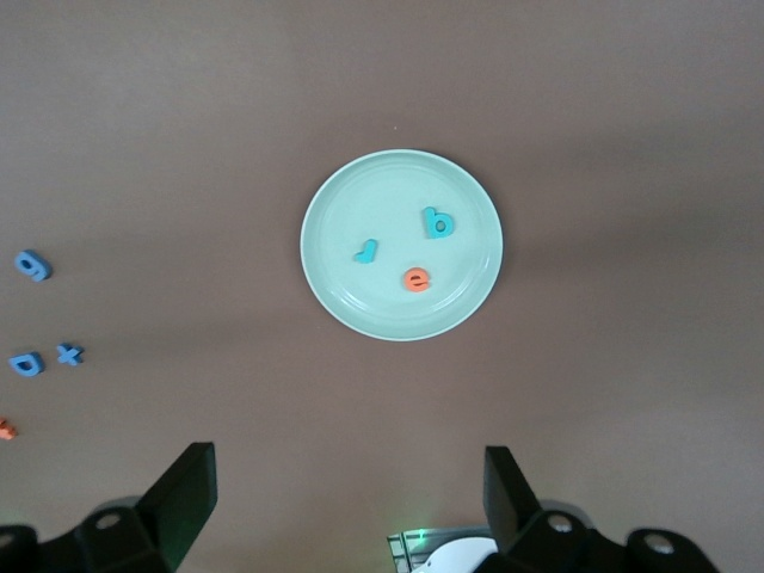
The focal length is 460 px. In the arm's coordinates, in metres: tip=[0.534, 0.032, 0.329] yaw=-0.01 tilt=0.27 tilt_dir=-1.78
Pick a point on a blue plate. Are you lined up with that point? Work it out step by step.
Blue plate: at (401, 244)
Spot straight below the gripper: (388, 226)
Gap right in the picture ≈ 0.014 m
Gap up in the picture ≈ -0.019 m
Picture right, in the arm's axes = (cos(yaw), sin(yaw)) = (cos(-0.01), sin(-0.01)) = (1.000, -0.010)
Picture up, in the arm's axes = (-sin(yaw), cos(yaw)) = (0.010, 1.000)
Move = gap right × picture right + gap up × picture up = 0.014 × (1.000, -0.010) + (-0.019) × (0.010, 1.000) = (0.014, -0.019) m
Goal = tip + move = (0.534, 0.032) + (0.014, -0.019) = (0.548, 0.013) m
Length of the move = √(0.014² + (-0.019)²) = 0.024 m
Lined up (within 0.02 m)? 0.024 ≥ 0.02, so no
